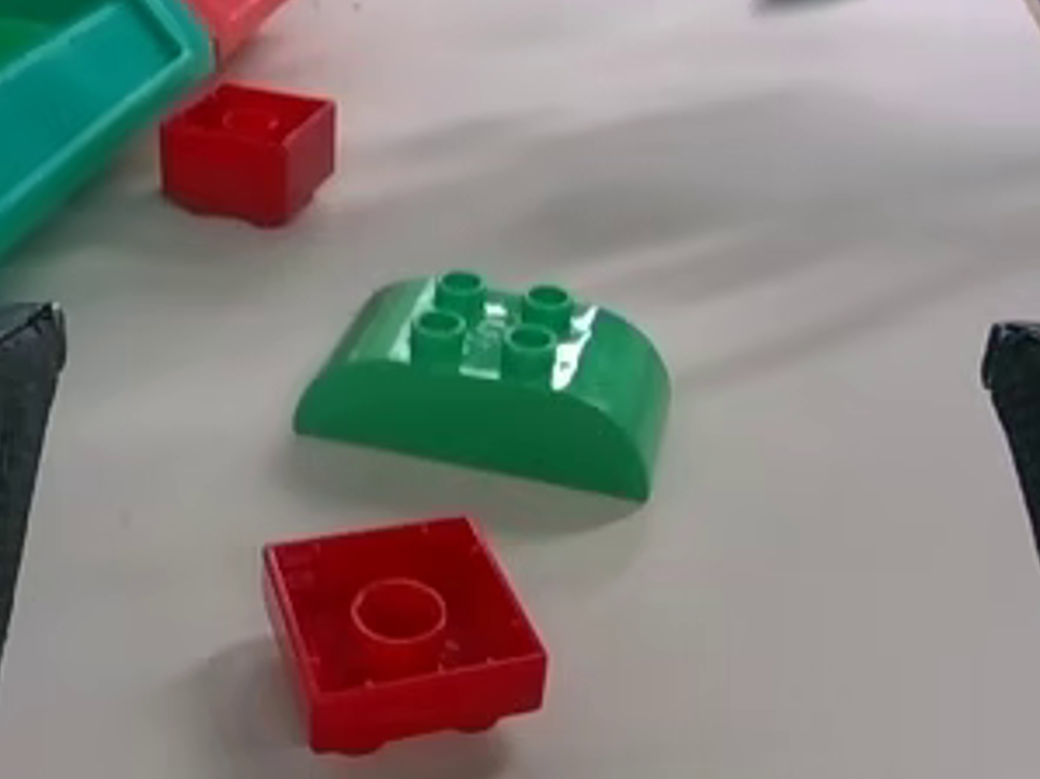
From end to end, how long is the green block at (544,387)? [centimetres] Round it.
6
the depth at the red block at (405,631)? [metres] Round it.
0.20
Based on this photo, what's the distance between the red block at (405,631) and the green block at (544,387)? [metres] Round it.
0.05
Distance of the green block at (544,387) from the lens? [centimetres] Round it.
23
